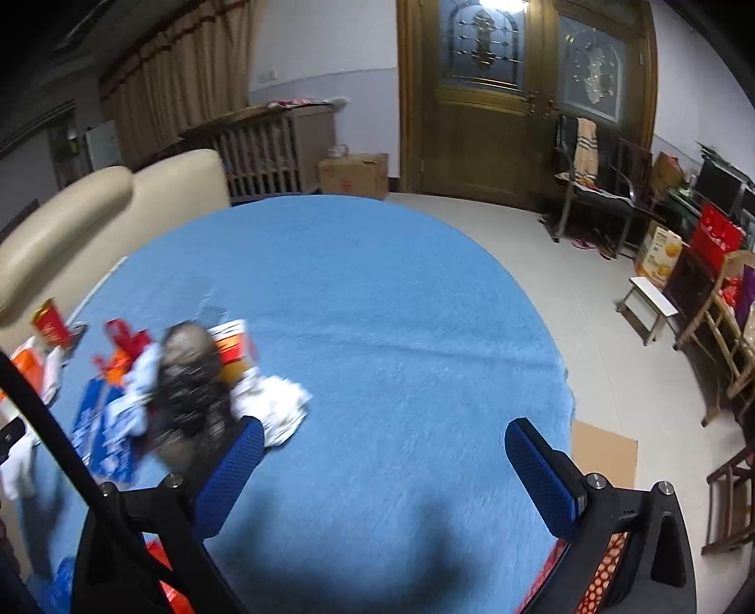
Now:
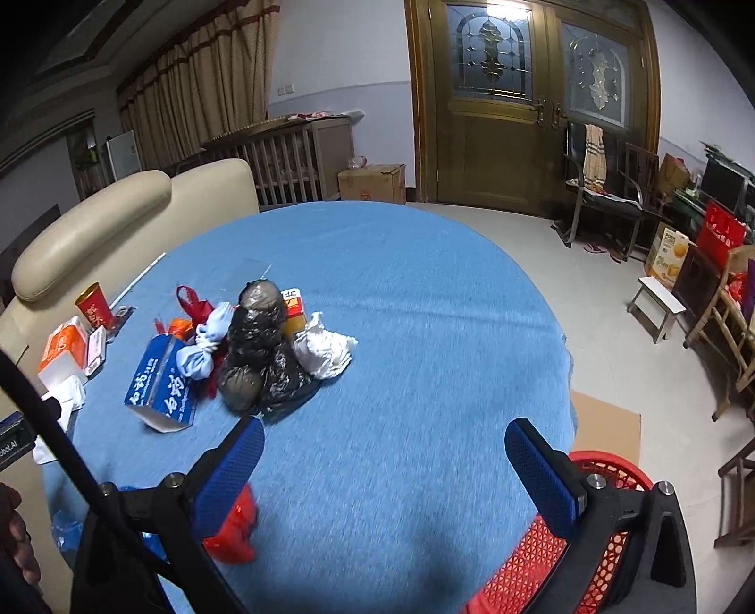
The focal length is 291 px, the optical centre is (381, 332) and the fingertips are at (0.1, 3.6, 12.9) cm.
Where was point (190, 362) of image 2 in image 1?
[120, 422]
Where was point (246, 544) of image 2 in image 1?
out of view
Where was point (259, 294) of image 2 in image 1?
[182, 346]
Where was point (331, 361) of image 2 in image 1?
[275, 426]
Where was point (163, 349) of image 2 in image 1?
[96, 399]
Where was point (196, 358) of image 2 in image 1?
[125, 416]
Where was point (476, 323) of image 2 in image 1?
[463, 362]
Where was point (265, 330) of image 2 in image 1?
[194, 390]
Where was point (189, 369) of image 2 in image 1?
[120, 429]
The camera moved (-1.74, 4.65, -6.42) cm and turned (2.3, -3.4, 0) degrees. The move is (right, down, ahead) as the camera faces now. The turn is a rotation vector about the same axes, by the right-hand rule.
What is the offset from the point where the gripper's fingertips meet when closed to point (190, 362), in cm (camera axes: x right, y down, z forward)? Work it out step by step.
Match in image 1: (120, 422)
Lens distortion: too large to triangulate
Depth by eye ≈ 21.6 cm
Right of the camera ≈ -16.9 cm
Down from the camera ≈ 2.7 cm
From the fingertips = (right, down, depth) − fingertips = (-16.9, 2.7, 21.6) − (0.1, 3.6, 12.9) = (-17.0, -0.9, 8.7) cm
Between the fingers? no
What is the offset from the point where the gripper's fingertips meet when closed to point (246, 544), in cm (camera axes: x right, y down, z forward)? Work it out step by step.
Match in image 1: out of view, so can't triangulate
Depth by eye ≈ 14.2 cm
Right of the camera ≈ -9.2 cm
Down from the camera ≈ 14.4 cm
From the fingertips = (right, down, depth) − fingertips = (-9.2, 14.4, 14.2) − (0.1, 3.6, 12.9) = (-9.3, 10.8, 1.3) cm
Between the fingers? no
